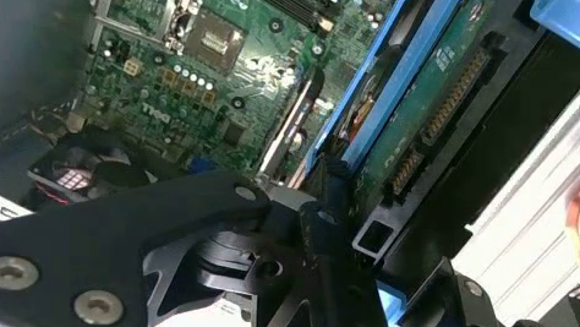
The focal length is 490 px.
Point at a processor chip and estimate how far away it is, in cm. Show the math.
Position in the image: (214, 43)
Endpoints: (192, 30), (238, 53)
Size in pixels = √((238 - 192)² + (53 - 30)²) = 51 px
Real size ≈ 4.1 cm
Distance = focal length · real size / size in pixels = 490 · 4.1 / 51 = 39.4 cm
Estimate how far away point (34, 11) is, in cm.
30.8
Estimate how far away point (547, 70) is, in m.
0.109
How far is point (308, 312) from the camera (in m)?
0.089
